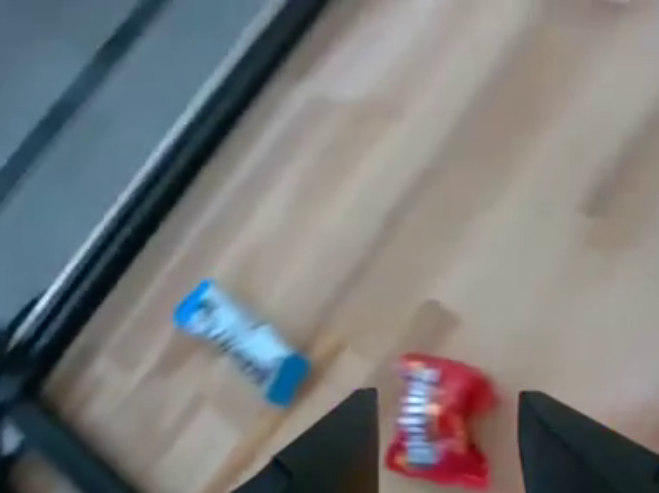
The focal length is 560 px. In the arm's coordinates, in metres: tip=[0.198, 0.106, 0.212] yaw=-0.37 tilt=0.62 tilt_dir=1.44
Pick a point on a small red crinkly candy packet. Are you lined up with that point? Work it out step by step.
Small red crinkly candy packet: at (438, 416)
Spot straight below the gripper: (482, 445)
Gap right in the picture ≈ -0.022 m
Gap up in the picture ≈ 0.015 m
Picture right, in the arm's axes = (cos(yaw), sin(yaw)) = (cos(-0.37), sin(-0.37)) = (0.932, -0.362)
Picture up, in the arm's axes = (-sin(yaw), cos(yaw)) = (0.362, 0.932)
Move = gap right · picture right + gap up · picture up = -0.022 · (0.932, -0.362) + 0.015 · (0.362, 0.932) = (-0.015, 0.022) m
Goal = tip + move = (0.198, 0.106) + (-0.015, 0.022) = (0.183, 0.128) m
Length of the move = √((-0.015)² + 0.022²) = 0.027 m
Lined up (within 0.02 m)? 0.027 ≥ 0.02, so no
